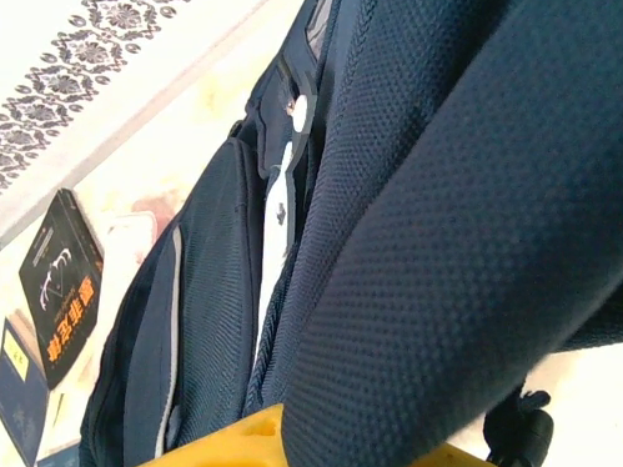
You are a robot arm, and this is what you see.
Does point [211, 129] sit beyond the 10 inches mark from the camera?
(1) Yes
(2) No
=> (1)
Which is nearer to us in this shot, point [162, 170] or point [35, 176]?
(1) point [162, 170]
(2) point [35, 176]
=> (1)
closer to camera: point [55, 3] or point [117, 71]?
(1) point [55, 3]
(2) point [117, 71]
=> (1)
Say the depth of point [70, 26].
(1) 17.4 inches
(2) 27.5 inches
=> (1)
